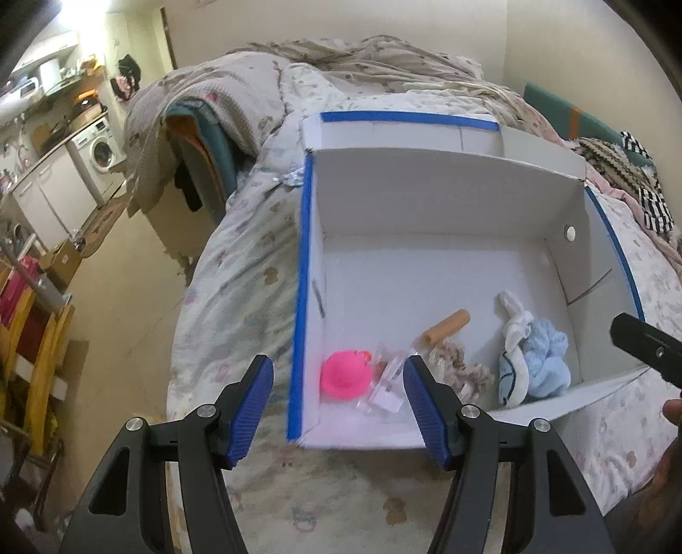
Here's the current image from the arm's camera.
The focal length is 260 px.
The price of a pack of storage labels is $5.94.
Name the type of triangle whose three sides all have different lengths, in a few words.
A scalene triangle

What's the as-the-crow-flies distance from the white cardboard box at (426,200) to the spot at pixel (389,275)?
9.3 cm

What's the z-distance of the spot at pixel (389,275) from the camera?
28.6 cm

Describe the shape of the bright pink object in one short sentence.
The bright pink object looks roughly round.

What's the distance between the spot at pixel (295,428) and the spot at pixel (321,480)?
11.8 cm

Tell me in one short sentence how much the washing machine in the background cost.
I can't tell from the photo what the washing machine cost.

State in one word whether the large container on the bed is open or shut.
Open

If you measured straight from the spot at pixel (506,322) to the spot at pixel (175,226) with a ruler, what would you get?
96.4 cm

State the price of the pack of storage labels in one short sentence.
The pack of storage labels costs $5.94.

